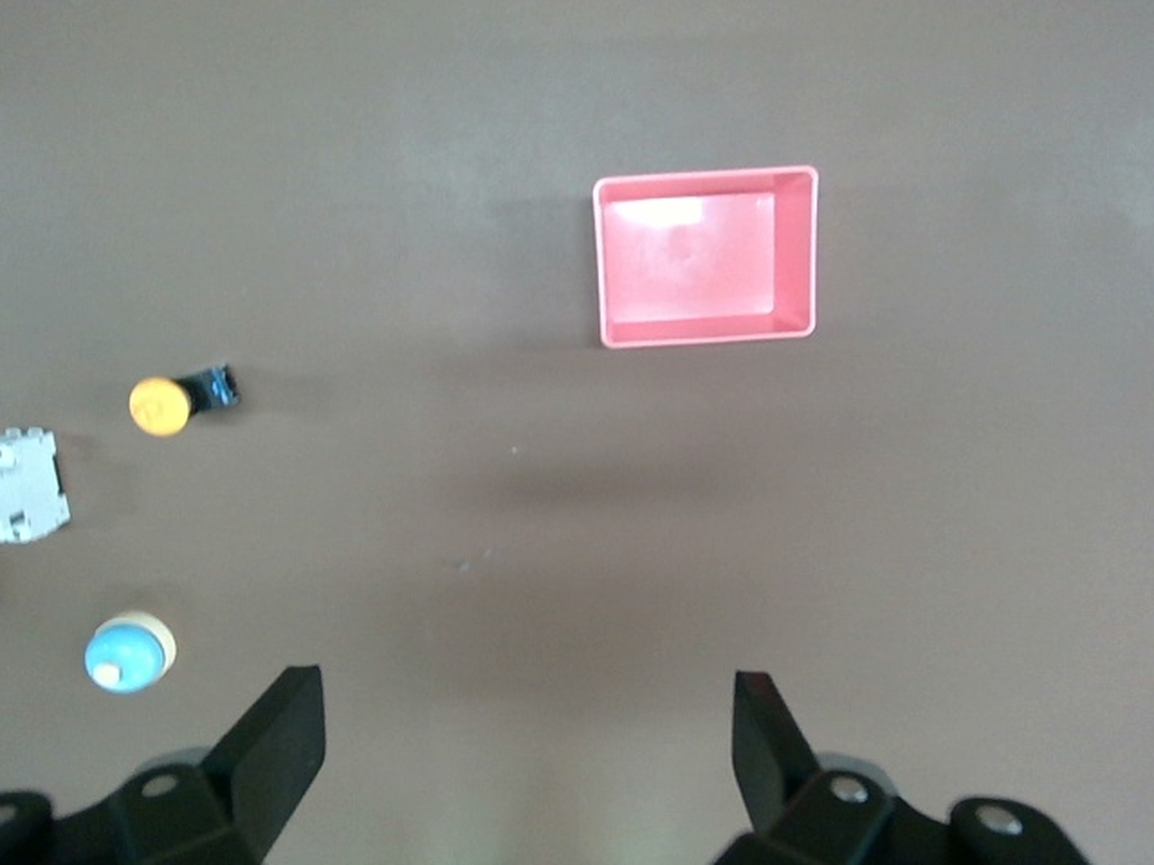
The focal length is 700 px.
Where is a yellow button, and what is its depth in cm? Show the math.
Pixel: (157, 404)
Edges: (137, 384), (181, 428)
Span in the image = √((181 - 137)² + (428 - 384)²) = 62 px
Physical span ≈ 4.0 cm
Distance = focal length × physical span / span in the image = 700 × 4.0 / 62 = 45.2 cm
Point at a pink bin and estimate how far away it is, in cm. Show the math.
Pixel: (704, 251)
Edges: (599, 263), (813, 251)
Span in the image = √((813 - 599)² + (263 - 251)²) = 214 px
Physical span ≈ 15.2 cm
Distance = focal length × physical span / span in the image = 700 × 15.2 / 214 = 49.7 cm
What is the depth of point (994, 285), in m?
0.530
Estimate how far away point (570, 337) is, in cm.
53.5
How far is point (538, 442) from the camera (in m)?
0.555
